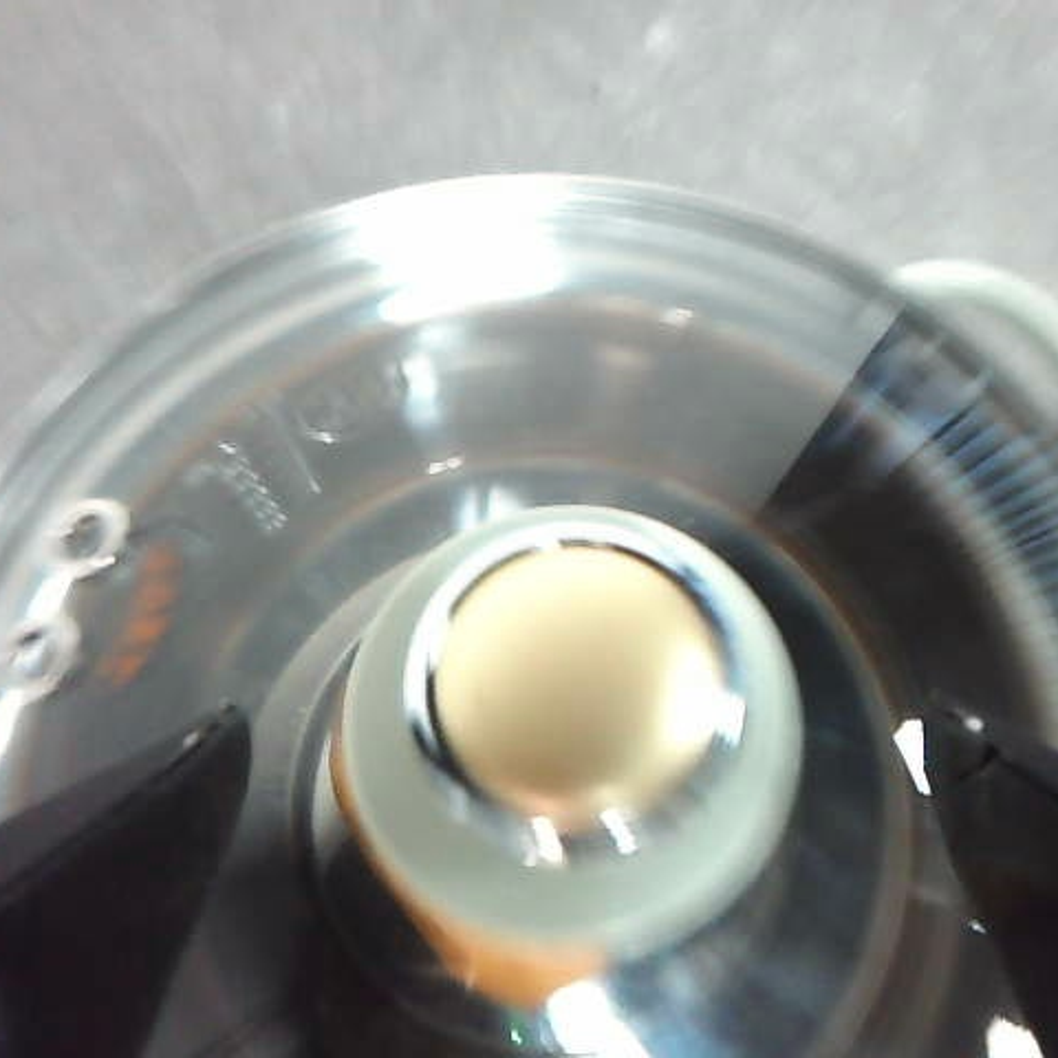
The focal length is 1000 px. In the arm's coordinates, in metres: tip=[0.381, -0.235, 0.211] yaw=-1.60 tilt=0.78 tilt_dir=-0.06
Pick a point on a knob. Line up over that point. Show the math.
Knob: pixel (571, 706)
Spot straight below the gripper: (586, 734)
Error right in the picture: about -0.002 m
Error up in the picture: about 0.004 m
Picture right, in the arm's axes = (cos(yaw), sin(yaw)) = (cos(-1.60), sin(-1.60)) = (-0.029, -1.000)
Picture up, in the arm's axes = (-sin(yaw), cos(yaw)) = (1.000, -0.029)
Move = error right * picture right + error up * picture up = -0.002 * (-0.029, -1.000) + 0.004 * (1.000, -0.029) = (0.004, 0.002) m
Goal = tip + move = (0.381, -0.235) + (0.004, 0.002) = (0.385, -0.233) m
Length of the move = sqrt(0.004^2 + 0.002^2) = 0.004 m
Lined up before moving (within 0.02 m)? 0.004 < 0.02, so yes
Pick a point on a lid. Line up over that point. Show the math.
Lid: pixel (527, 331)
Spot straight below the gripper: (586, 734)
Error right in the picture: about -0.012 m
Error up in the picture: about 0.107 m
Picture right, in the arm's axes = (cos(yaw), sin(yaw)) = (cos(-1.60), sin(-1.60)) = (-0.029, -1.000)
Picture up, in the arm's axes = (-sin(yaw), cos(yaw)) = (1.000, -0.029)
Move = error right * picture right + error up * picture up = -0.012 * (-0.029, -1.000) + 0.107 * (1.000, -0.029) = (0.107, 0.009) m
Goal = tip + move = (0.381, -0.235) + (0.107, 0.009) = (0.488, -0.226) m
Length of the move = sqrt(0.107^2 + 0.009^2) = 0.107 m
Lined up before moving (within 0.02 m)? 0.107 >= 0.02, so no
